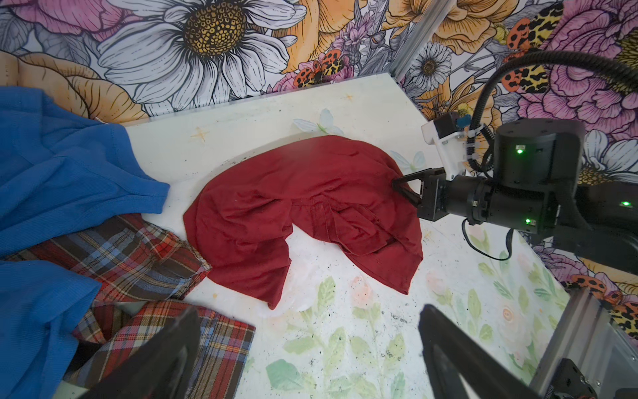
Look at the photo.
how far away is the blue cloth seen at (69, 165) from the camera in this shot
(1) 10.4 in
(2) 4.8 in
1
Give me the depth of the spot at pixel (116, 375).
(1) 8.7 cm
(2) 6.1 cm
2
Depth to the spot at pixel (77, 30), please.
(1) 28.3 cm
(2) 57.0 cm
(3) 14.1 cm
1
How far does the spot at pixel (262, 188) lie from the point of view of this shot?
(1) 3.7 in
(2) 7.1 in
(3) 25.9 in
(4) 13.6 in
4
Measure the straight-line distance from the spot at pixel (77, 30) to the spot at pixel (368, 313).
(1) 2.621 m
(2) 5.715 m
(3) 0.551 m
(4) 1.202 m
3
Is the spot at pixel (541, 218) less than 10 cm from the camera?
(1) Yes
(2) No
2
